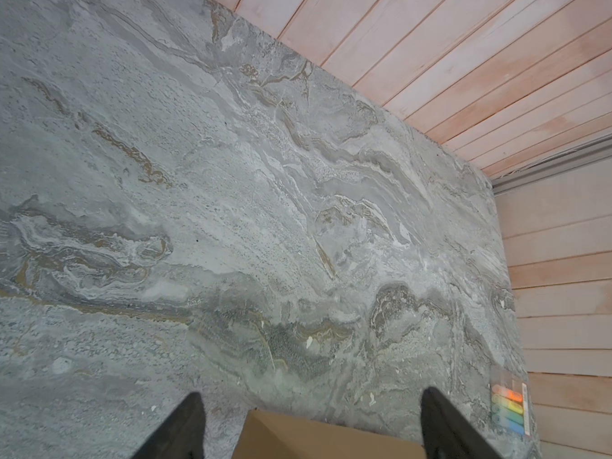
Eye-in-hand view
farther from camera: the spot at pixel [609, 336] than the spot at pixel [96, 257]? Return a boolean. True
Does the spot at pixel [443, 419] or the spot at pixel [558, 273] sit farther from the camera? The spot at pixel [558, 273].
What's the depth of the spot at pixel [509, 234] in this frame? I need it in cm. About 80.0 cm.
So how far is the spot at pixel [558, 273] from the spot at pixel [509, 234]? I need it in cm. About 13.7 cm.
